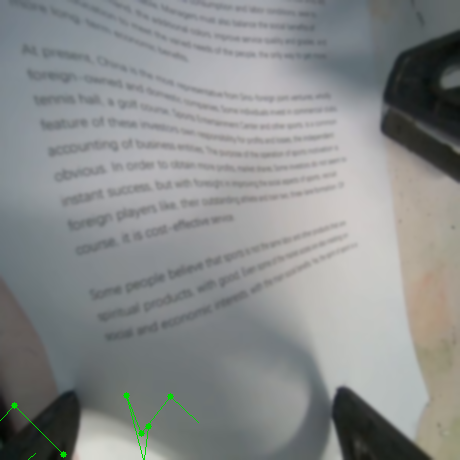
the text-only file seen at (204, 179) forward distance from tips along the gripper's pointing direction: 0.047m
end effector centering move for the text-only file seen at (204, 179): Right: 0.001m / up: 0.064m
